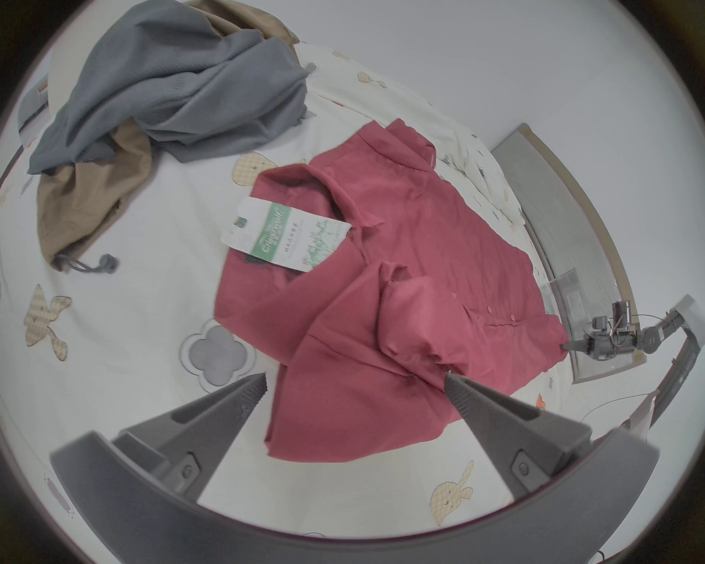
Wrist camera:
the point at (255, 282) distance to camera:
11.9 cm
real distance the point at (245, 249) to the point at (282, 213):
4.1 cm
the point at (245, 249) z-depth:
12.3 cm
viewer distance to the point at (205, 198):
13.1 cm
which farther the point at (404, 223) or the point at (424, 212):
the point at (424, 212)
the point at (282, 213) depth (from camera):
13.9 cm
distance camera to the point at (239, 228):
12.8 cm
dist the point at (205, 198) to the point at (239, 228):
5.3 cm
